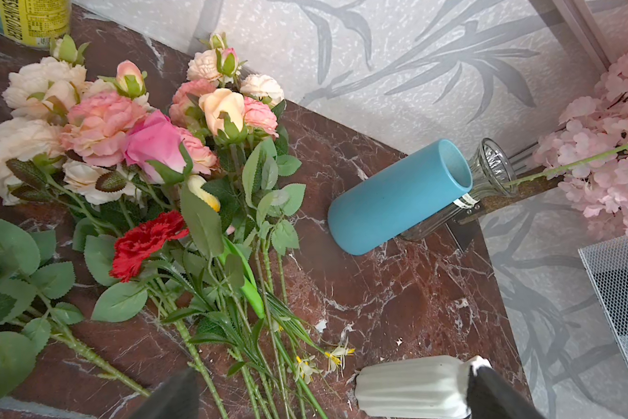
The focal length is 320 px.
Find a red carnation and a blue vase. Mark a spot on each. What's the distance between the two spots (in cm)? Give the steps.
Red carnation: pixel (145, 238), depth: about 26.9 cm
Blue vase: pixel (390, 201), depth: about 43.1 cm
Gap across the image: about 23.9 cm
Depth gap = 43.1 - 26.9 = 16.2 cm
Straight-line distance = sqrt(gap across the image^2 + depth gap^2) = sqrt(23.9^2 + 16.2^2) = 28.9 cm
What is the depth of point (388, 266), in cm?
57.9
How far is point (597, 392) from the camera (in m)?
0.679
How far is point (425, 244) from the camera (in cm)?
68.1
